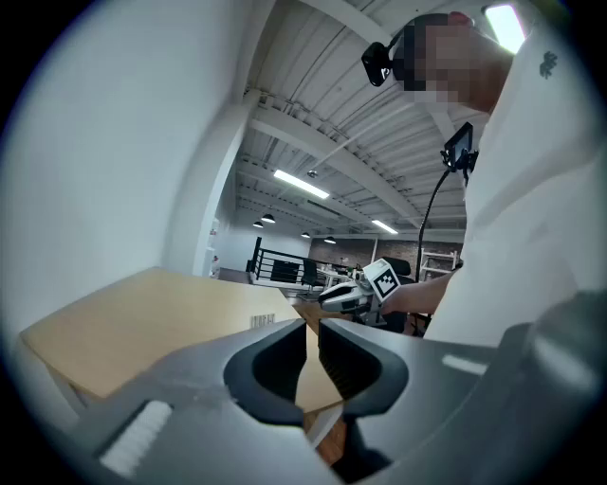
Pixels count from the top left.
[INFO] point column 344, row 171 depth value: 2.33 meters
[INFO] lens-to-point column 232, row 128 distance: 1.22 meters
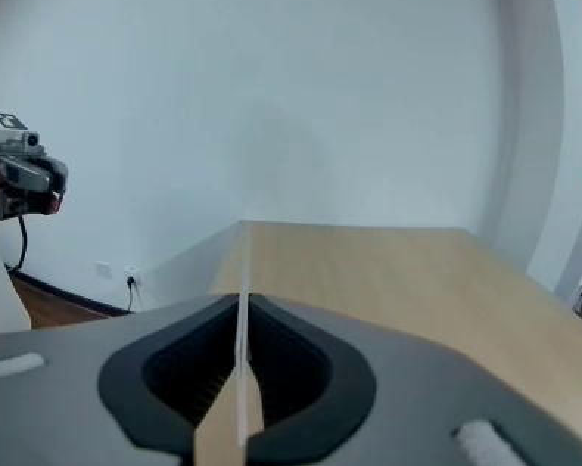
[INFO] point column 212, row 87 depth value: 0.63 meters
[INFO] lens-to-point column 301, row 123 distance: 0.71 meters
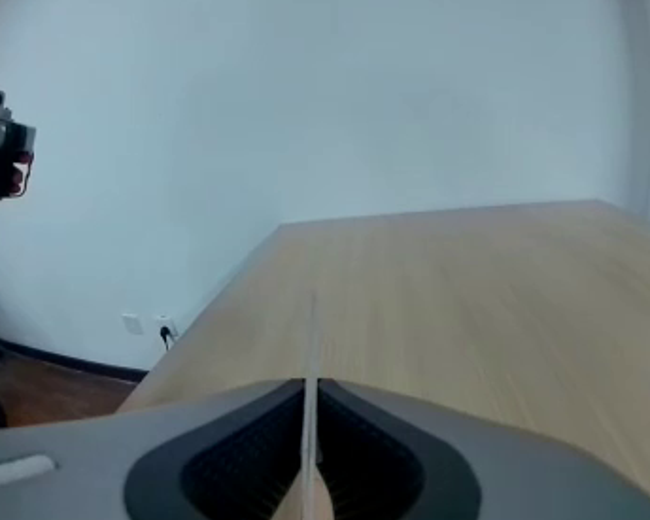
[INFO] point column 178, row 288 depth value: 0.99 meters
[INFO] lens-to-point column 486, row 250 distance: 0.50 meters
